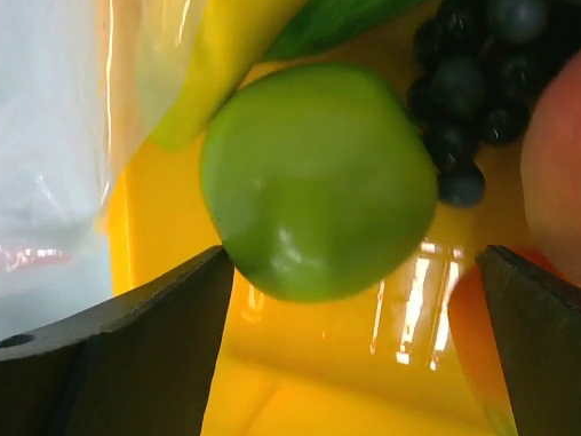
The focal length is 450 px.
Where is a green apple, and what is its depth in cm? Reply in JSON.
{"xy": [318, 181], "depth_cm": 11.1}
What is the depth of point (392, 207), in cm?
11.8
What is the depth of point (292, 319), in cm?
22.8
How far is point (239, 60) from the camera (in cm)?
11.8
